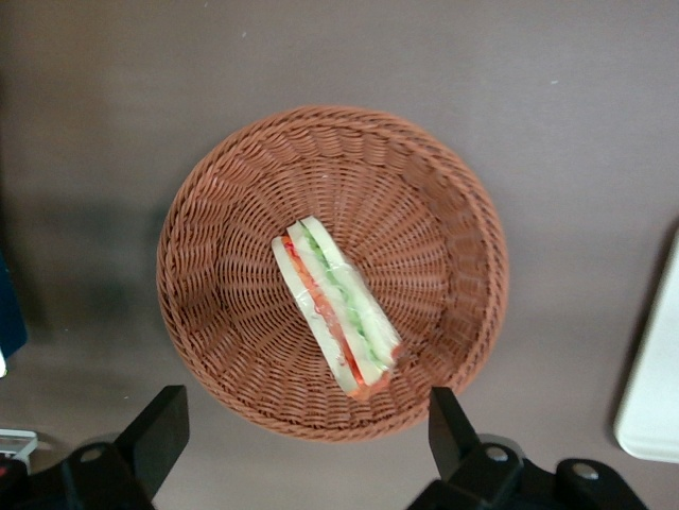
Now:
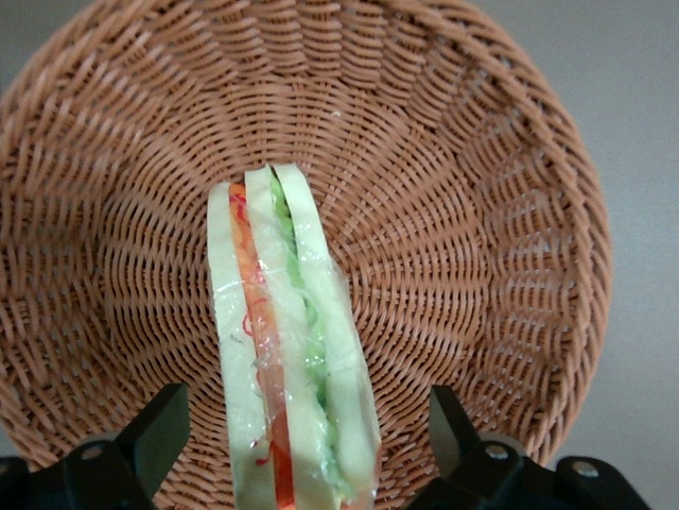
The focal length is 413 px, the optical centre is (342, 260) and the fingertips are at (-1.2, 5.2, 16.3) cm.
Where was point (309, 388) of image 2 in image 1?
[353, 329]
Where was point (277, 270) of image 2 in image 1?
[322, 279]
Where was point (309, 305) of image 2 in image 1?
[342, 291]
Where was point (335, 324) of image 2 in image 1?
[358, 296]
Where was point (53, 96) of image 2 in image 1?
[194, 201]
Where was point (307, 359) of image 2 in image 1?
[349, 316]
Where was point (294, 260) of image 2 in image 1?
[329, 271]
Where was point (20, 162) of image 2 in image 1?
[181, 237]
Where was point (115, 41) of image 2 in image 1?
[222, 167]
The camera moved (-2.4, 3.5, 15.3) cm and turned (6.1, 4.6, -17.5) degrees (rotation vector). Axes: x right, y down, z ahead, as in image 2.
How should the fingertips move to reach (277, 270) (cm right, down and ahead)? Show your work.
Same point in image 1: (322, 279)
Lens distortion: small
Without the rotation = (322, 279) rotated by (-6.1, -4.6, 17.5) degrees = (277, 311)
Parallax in y = 311 - 270 = 41 px
Pixels from centre = 311 - 260 = 51 px
Depth = (focal length * move down - pixels from centre * move ahead) / parallax = (413 * 3.5 - 51 * 15.3) / 41 = (1445.5 - 780.3) / 41 = 665.2 / 41 = 16.2 cm
Right of the camera = (x - centre x) * depth / focal length = (277 - 342) * 16.2 / 413 = -2.5 cm
Down from the camera = (y - centre y) * depth / focal length = (270 - 260) * 16.2 / 413 = 0.4 cm
From the fingertips = (right, down, depth) - fingertips = (-2.5, 0.4, 16.2) - (-1.2, 5.2, 16.3) = (-1.3, -4.8, -0.1) cm
Would closing now pinch that exact spot? no
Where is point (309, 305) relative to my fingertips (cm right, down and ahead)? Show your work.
Same point in image 1: (342, 291)
Lens distortion: small
Without the rotation = (342, 291) rotated by (-6.1, -4.6, 17.5) degrees = (293, 329)
Parallax in y = 329 - 305 = 24 px
Pixels from centre = 329 - 260 = 69 px
Depth = (focal length * move down - pixels from centre * move ahead) / parallax = (413 * 3.5 - 69 * 15.3) / 24 = (1445.5 - 1055.7) / 24 = 389.8 / 24 = 16.2 cm
Right of the camera = (x - centre x) * depth / focal length = (309 - 342) * 16.2 / 413 = -1.3 cm
Down from the camera = (y - centre y) * depth / focal length = (305 - 260) * 16.2 / 413 = 1.8 cm
From the fingertips = (right, down, depth) - fingertips = (-1.3, 1.8, 16.2) - (-1.2, 5.2, 16.3) = (-0.1, -3.4, -0.1) cm
Would closing now pinch that exact spot? no
